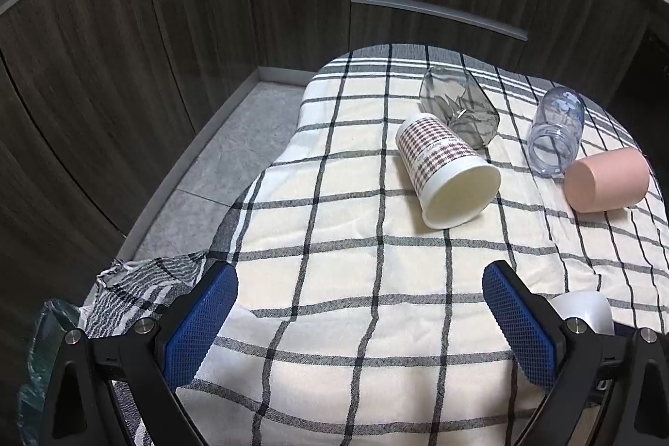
Would the paper cup seen at <453, 183> have to move rightward in the picture to reach its centre?
No.

To switch this shot from landscape to portrait, suppose you rotate it a quarter turn to the left, counterclockwise. Would the pink cup seen at <607, 180> then sit above or below the paper cup seen at <453, 183>?
Above.

If the arm reached for the image centre instead of the pink cup seen at <607, 180>, which way would it need to shift to reach the pink cup seen at <607, 180>, left or right?
Right.

